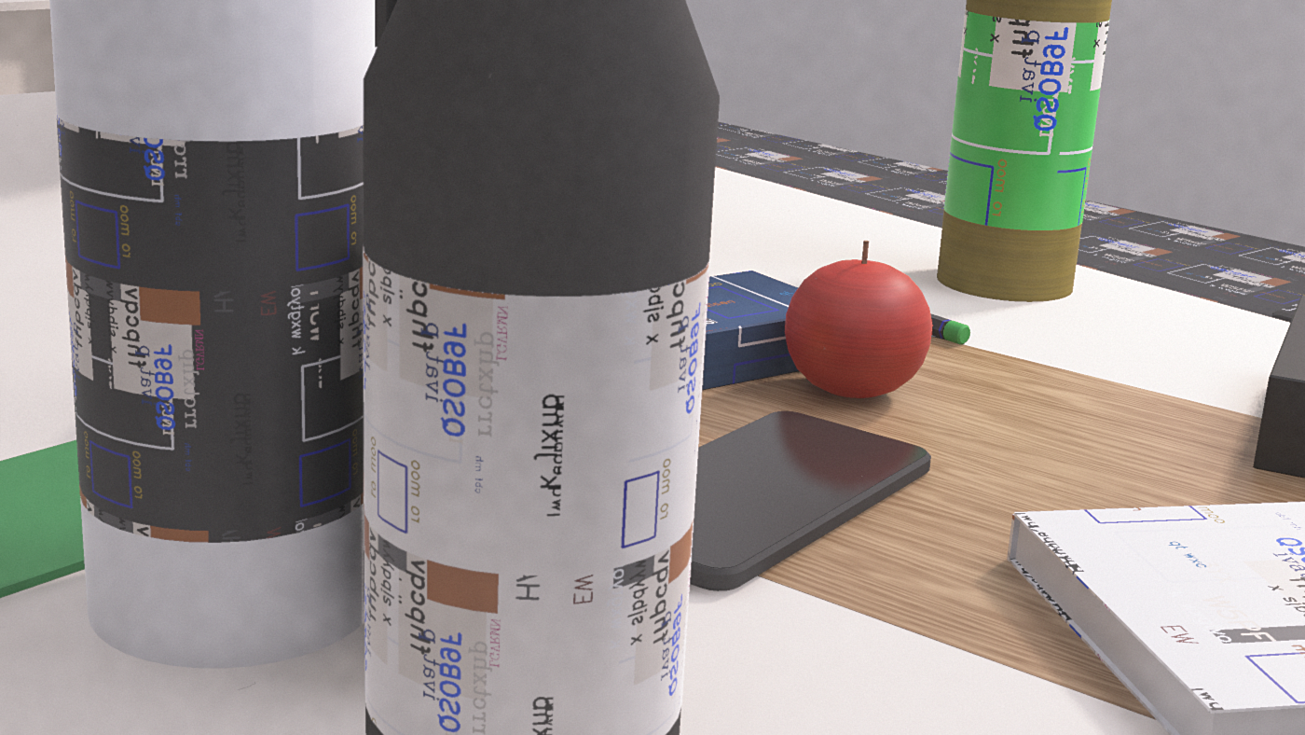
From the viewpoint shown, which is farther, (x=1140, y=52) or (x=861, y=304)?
(x=1140, y=52)

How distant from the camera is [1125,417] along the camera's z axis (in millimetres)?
737

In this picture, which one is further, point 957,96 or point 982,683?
point 957,96

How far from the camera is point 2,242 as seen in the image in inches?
36.21

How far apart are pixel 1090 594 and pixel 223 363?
0.276m

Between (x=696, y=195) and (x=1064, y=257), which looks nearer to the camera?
(x=696, y=195)

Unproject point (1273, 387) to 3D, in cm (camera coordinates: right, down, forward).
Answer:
(25.0, 0.8, 67.2)

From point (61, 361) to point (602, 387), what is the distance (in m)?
0.467

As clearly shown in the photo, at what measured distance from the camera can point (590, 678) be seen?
0.364m

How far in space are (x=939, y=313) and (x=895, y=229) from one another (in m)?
0.186

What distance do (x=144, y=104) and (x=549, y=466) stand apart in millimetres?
169

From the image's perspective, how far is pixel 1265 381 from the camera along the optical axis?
2.619ft

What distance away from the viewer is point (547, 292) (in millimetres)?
333

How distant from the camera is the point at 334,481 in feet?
1.605

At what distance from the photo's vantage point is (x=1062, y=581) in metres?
0.549

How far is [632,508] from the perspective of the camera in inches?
14.05

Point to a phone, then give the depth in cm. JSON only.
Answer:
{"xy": [787, 491], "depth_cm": 61.5}

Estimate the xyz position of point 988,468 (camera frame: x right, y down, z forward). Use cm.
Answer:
(13.5, 4.0, 67.0)
